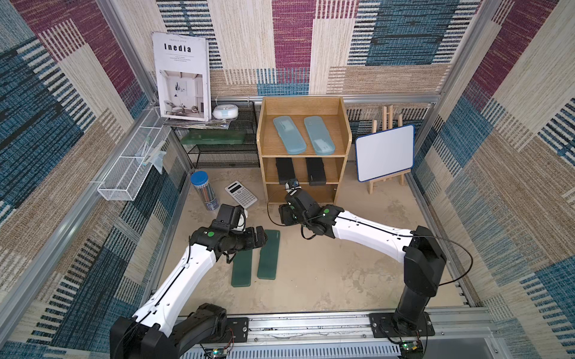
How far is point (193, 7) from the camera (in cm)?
71.5
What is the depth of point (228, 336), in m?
0.734
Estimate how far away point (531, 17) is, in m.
0.615
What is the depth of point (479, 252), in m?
0.803
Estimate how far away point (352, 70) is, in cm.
88.5
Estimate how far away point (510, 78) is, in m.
0.674
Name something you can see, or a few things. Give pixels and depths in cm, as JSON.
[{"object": "black wire rack", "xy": [200, 155], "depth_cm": 118.3}, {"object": "green tray on rack", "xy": [193, 136], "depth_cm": 100.9}, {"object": "aluminium base rail", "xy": [461, 334], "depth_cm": 75.1}, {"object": "white wire mesh basket", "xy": [124, 180], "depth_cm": 71.9}, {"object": "white round device", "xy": [223, 111], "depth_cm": 88.5}, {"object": "small whiteboard on easel", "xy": [379, 154], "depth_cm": 100.5}]
